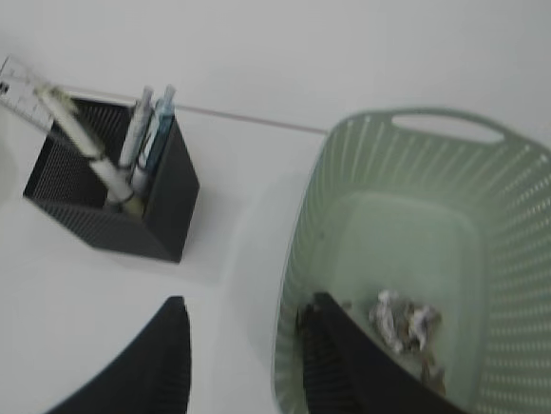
Estimate how far the ruler at pixel column 24, row 95 sits to the left or right of the gripper tips.
a) 11.7 cm left
b) 11.7 cm right
a) 11.7 cm left
fingertips to the ruler at pixel column 24, row 95, forward component along the tool axis only?
a) 16.3 cm
b) 39.9 cm
c) 25.5 cm
a) 16.3 cm
